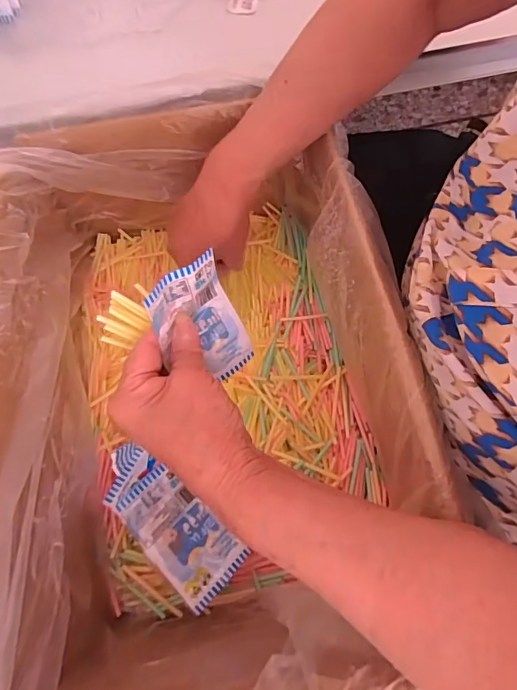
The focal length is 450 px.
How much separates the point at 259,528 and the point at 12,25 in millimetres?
525

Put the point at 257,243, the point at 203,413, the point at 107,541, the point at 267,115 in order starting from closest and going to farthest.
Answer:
the point at 203,413 < the point at 267,115 < the point at 107,541 < the point at 257,243

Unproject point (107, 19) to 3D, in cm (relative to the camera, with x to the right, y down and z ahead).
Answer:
(-15.4, -33.3, 41.2)

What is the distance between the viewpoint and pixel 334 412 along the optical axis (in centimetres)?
44.5

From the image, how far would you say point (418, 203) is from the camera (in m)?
0.46

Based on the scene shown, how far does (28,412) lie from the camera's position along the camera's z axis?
0.952 feet

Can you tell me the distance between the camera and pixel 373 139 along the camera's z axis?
1.580 feet

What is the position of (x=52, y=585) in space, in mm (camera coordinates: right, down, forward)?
(-120, 136, 296)

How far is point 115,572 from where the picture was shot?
16.47 inches

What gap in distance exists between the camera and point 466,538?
9.31 inches

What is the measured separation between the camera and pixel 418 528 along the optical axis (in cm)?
24.3

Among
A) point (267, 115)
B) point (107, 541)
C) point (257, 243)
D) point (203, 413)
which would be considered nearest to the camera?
point (203, 413)

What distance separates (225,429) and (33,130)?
296 millimetres

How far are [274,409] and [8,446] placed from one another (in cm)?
23.2

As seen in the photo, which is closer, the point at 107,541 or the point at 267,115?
the point at 267,115

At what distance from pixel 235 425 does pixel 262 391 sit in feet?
0.55

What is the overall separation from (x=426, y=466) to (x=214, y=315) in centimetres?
17.3

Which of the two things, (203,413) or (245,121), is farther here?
(245,121)

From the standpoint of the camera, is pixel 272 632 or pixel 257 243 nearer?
pixel 272 632

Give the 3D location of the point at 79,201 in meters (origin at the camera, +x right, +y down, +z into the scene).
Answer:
(-0.172, -0.142, 0.419)

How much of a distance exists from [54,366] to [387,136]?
41.7 centimetres

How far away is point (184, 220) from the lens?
1.259ft

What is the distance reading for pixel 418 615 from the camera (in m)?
0.22
